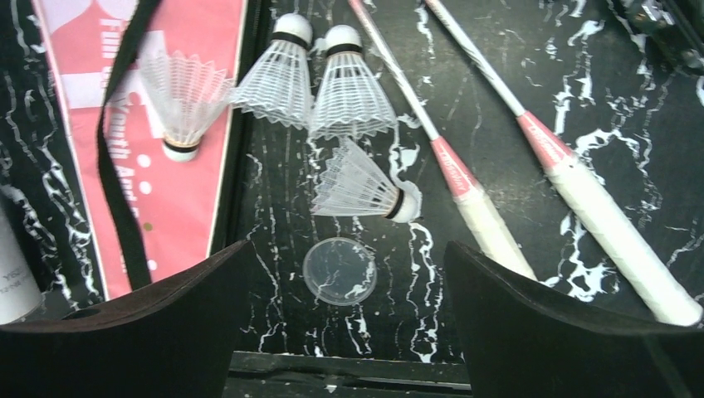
more remote of the spot at pixel [43, 263] and the spot at pixel [549, 215]: The spot at pixel [43, 263]
farther one between the spot at pixel [222, 236] and the spot at pixel [562, 28]: The spot at pixel [222, 236]
range to the spot at pixel [304, 209]: 0.315 meters
the spot at pixel [495, 202] distance to camera: 0.289 meters
the spot at pixel [184, 162] depth: 0.291 meters
Distance (the spot at pixel [495, 202], the spot at pixel [222, 236]): 0.234 meters
